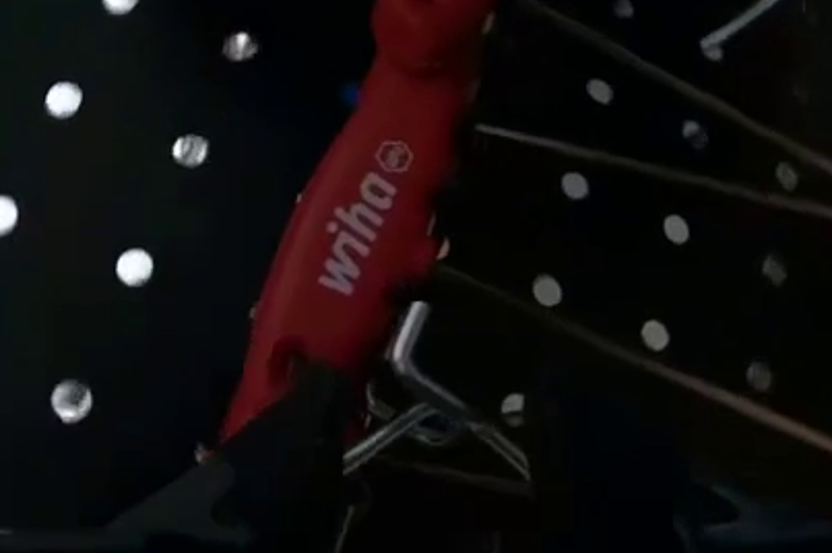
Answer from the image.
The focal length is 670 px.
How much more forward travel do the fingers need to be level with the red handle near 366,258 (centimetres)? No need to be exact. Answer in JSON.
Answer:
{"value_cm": 2}
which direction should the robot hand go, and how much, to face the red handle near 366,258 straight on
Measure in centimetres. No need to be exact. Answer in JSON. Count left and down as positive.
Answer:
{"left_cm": 1, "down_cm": -2}
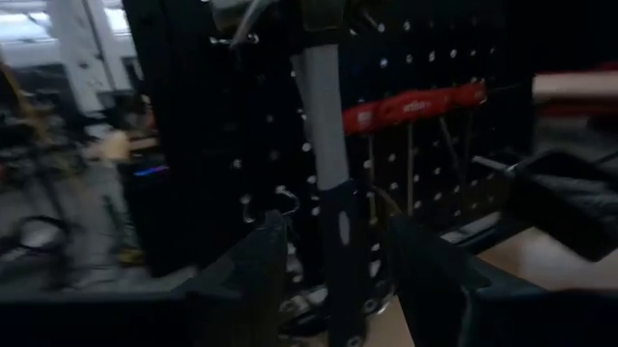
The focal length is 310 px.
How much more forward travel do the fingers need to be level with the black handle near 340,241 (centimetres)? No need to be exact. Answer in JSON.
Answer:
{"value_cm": 10}
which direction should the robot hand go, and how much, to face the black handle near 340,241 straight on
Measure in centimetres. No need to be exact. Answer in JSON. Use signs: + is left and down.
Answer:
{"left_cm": -1, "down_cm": 6}
